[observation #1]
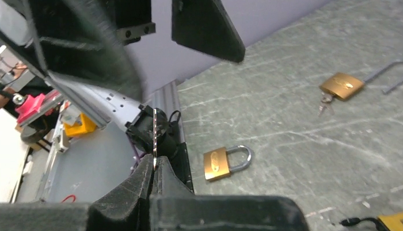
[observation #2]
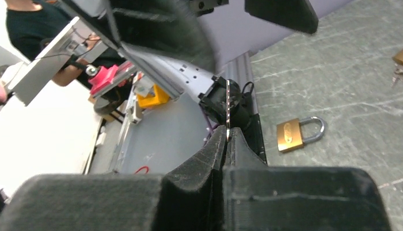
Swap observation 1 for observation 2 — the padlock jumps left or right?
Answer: Right.
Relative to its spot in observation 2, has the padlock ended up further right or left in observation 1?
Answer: Left.
